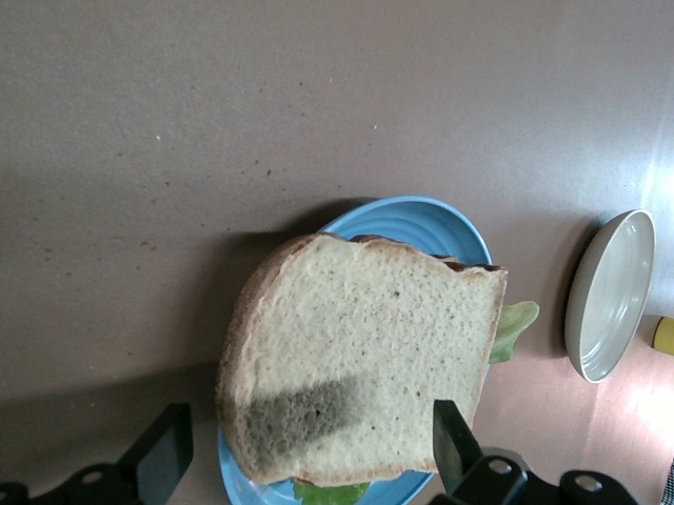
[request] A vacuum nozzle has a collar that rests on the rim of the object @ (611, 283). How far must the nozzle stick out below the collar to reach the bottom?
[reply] 0.02 meters
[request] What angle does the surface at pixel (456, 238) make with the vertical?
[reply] 39°
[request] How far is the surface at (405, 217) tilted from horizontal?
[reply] 37°
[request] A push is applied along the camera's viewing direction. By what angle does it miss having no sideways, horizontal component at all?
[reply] 40°
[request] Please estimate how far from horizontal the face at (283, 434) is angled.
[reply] 10°
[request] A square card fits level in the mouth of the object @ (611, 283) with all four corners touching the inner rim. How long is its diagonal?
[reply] 0.19 meters
